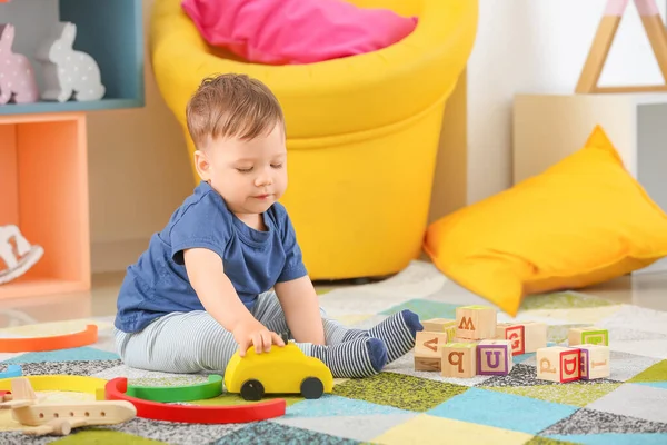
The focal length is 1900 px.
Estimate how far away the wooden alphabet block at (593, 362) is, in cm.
263.3
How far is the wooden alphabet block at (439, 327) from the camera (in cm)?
277.9
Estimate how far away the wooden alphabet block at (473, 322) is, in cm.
275.1
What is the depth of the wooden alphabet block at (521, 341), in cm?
279.7
